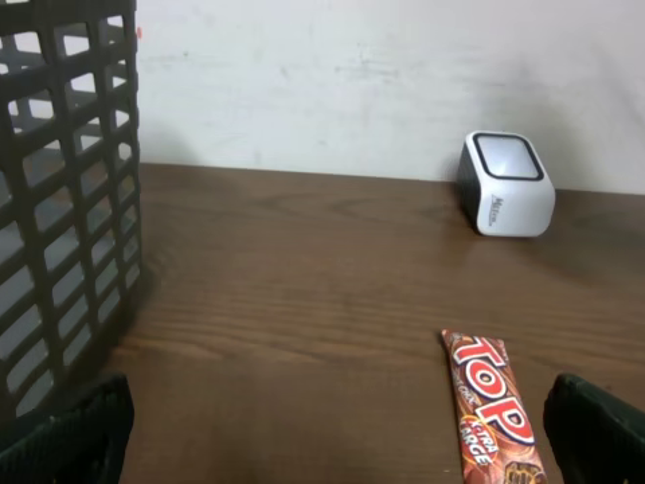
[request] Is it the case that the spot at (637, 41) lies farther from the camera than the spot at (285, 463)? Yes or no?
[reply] Yes
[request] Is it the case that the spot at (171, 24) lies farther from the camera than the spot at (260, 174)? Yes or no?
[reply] No
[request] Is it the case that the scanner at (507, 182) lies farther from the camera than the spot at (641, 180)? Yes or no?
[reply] No
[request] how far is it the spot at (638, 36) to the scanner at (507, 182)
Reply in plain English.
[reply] Just about 26.7cm.
